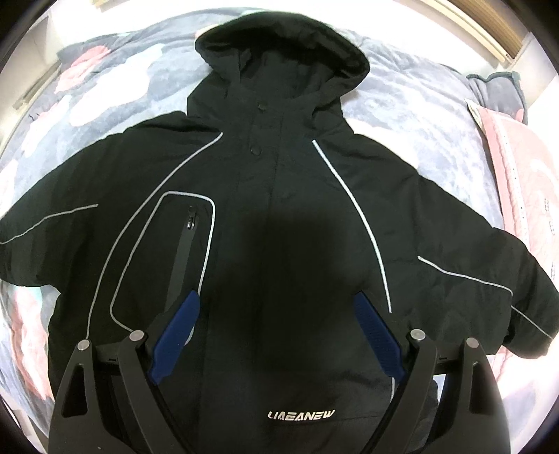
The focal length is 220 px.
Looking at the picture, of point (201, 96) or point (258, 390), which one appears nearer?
point (258, 390)

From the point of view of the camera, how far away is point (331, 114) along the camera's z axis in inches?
10.07

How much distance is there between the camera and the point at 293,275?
20.4 centimetres

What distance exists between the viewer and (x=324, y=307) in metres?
0.196

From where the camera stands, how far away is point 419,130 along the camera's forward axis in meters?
0.299

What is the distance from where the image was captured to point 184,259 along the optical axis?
20.1 cm

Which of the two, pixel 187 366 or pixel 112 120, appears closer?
pixel 187 366

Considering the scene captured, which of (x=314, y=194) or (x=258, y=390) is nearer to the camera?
(x=258, y=390)

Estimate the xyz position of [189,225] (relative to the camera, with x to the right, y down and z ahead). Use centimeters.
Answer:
(-9.3, -0.7, 21.1)

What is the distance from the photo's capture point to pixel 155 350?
0.061 metres

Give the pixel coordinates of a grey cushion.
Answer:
(496, 87)

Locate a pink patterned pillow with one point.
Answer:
(521, 182)

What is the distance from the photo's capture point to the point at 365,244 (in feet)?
0.709

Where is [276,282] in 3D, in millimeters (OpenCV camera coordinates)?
(-2, 48, 201)

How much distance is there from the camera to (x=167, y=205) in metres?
0.214

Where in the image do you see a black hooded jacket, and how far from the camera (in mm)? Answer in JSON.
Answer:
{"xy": [280, 217], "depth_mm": 220}

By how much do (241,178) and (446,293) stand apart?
0.916 ft

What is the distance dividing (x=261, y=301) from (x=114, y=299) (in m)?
0.165

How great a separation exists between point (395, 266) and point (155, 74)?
52.4 cm

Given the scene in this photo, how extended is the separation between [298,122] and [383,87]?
0.252 meters
